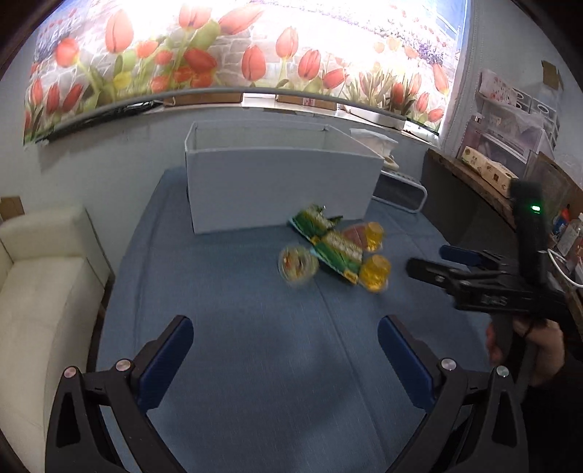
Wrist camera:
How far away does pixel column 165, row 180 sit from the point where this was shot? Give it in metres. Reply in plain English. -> Measured from the camera, pixel column 165, row 180 is 0.40 metres away.
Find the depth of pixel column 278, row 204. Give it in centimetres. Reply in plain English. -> Pixel column 278, row 204 lies at roughly 31 centimetres from the camera.
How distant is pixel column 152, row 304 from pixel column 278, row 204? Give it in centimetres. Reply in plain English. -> Going straight from pixel column 278, row 204 to pixel column 152, row 304 covers 21 centimetres.
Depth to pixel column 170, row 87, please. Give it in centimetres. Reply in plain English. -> In this image, the depth of pixel column 170, row 87 is roughly 37 centimetres.
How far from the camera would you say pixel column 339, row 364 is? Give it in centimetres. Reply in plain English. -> Seen from the camera, pixel column 339, row 364 lies at a depth of 19 centimetres.
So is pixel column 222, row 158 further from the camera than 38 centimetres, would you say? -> No
